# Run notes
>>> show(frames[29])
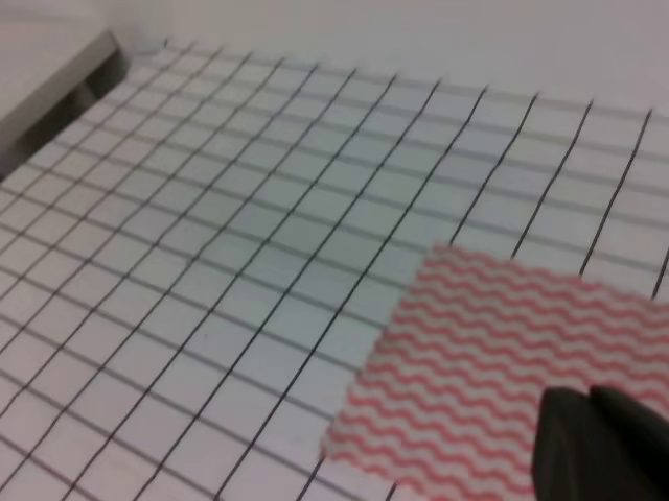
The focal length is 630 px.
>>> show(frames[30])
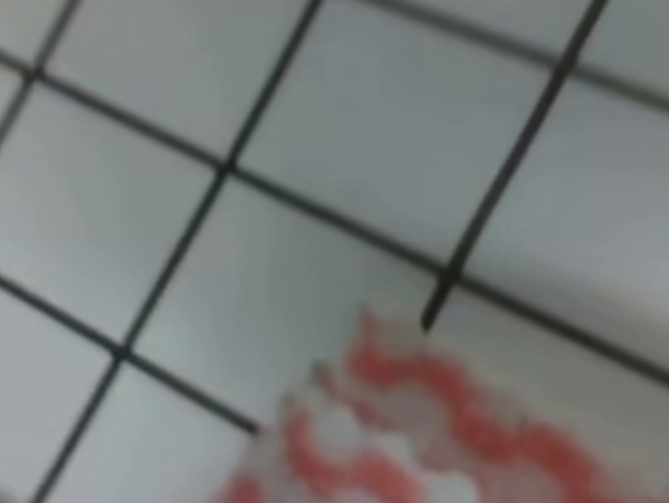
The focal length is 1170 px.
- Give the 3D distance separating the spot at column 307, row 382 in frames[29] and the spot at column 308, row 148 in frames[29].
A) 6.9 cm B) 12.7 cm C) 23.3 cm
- C)
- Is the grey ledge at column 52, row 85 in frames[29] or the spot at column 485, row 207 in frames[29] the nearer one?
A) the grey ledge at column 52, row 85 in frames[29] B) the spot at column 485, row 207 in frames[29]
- B)
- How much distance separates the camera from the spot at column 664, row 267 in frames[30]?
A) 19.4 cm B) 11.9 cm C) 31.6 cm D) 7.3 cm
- A)
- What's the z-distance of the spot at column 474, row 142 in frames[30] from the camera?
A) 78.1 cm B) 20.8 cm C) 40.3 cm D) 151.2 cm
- B)
